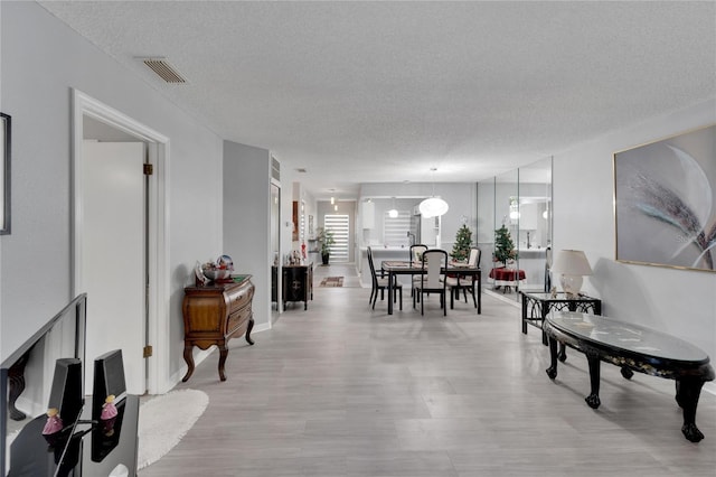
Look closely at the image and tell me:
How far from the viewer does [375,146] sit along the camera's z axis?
4.79 meters

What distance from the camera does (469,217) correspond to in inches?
340

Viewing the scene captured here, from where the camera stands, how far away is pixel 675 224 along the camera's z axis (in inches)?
132

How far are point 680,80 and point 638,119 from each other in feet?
3.26

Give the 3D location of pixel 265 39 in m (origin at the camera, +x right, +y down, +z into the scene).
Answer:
(-0.53, -1.14, 2.12)

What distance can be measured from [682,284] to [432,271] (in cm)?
299

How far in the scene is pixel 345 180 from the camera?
8.13 m

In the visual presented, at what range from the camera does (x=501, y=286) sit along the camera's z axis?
7.39 metres

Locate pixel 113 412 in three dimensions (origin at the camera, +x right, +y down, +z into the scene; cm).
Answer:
(-103, 73, 155)

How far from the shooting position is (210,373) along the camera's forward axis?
11.5ft

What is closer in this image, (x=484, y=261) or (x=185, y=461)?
(x=185, y=461)

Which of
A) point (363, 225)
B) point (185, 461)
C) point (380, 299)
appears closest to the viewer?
point (185, 461)

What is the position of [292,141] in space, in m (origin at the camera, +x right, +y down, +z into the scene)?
(-0.80, -1.18, 4.51)

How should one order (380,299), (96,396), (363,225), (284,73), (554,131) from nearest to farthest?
(96,396) → (284,73) → (554,131) → (380,299) → (363,225)

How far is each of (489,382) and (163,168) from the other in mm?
3326

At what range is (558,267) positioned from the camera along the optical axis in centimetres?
417

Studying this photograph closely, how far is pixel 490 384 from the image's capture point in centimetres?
321

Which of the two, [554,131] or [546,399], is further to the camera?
[554,131]

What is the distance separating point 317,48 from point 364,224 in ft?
23.5

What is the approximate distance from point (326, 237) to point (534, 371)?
1072cm

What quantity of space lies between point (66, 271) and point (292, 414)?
5.59ft

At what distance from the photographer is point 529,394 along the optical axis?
9.93 feet

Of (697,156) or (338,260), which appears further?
(338,260)
